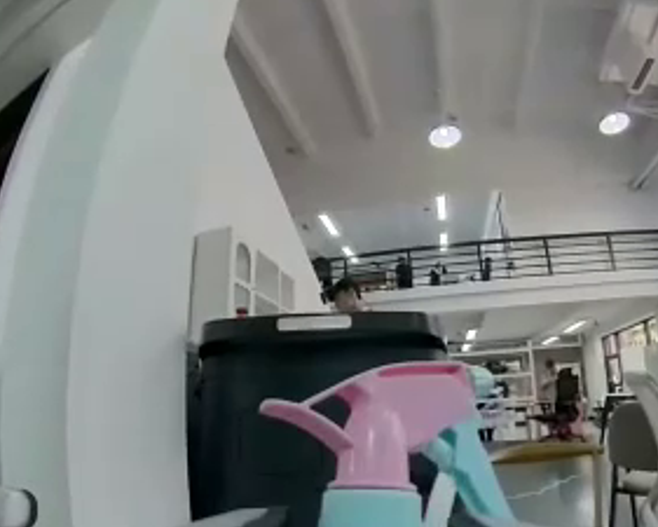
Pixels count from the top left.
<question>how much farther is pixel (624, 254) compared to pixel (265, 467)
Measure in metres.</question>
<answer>4.48 metres</answer>
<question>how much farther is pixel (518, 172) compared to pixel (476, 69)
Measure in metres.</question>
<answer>0.90 metres</answer>
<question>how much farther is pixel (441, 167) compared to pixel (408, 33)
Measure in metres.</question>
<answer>1.41 metres</answer>
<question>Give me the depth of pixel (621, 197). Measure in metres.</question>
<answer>5.36 metres</answer>
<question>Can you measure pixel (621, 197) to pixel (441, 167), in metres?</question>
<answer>3.40 metres</answer>
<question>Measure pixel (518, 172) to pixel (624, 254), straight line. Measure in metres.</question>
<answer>2.37 metres</answer>
